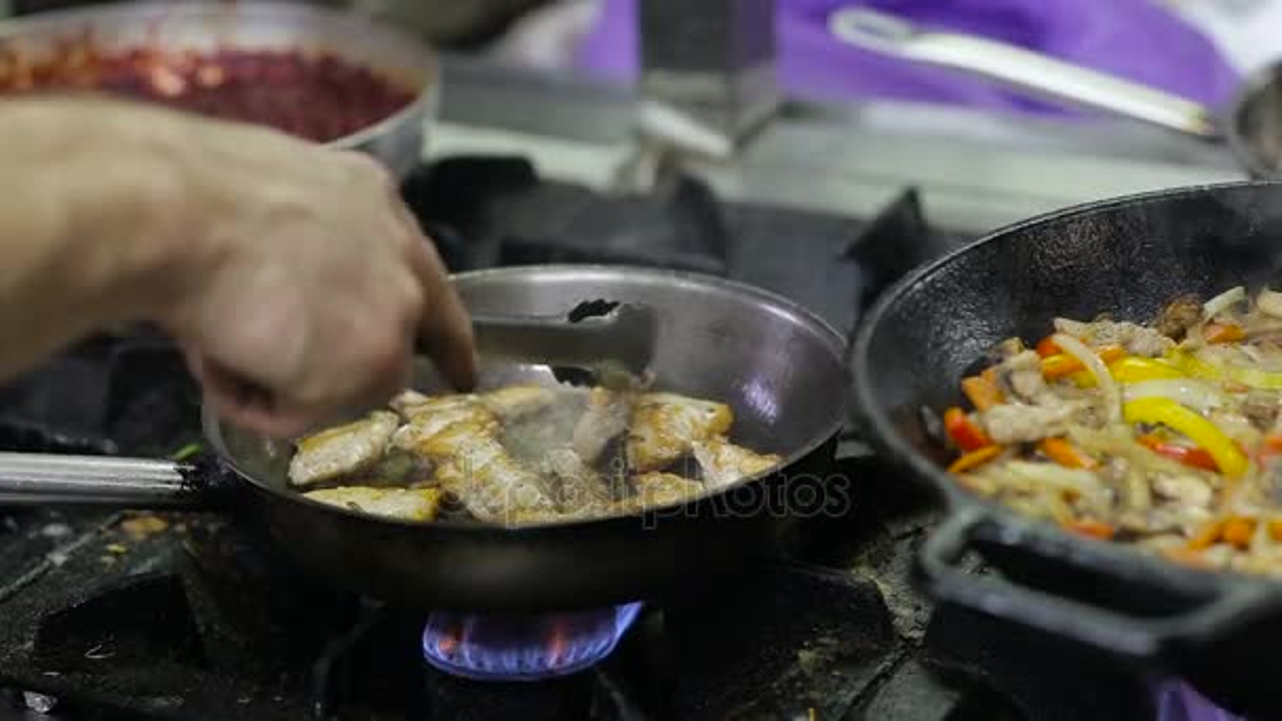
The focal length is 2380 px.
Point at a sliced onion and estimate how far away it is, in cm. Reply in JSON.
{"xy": [1095, 372], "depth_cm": 100.1}
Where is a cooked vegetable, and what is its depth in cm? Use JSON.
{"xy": [1190, 431], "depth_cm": 96.5}
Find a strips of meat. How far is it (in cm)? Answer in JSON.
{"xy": [382, 500], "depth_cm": 103.4}
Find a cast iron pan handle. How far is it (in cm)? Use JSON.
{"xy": [1074, 610], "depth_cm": 80.1}
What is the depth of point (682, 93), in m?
1.498
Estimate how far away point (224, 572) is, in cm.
115.7
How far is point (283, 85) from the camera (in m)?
1.443
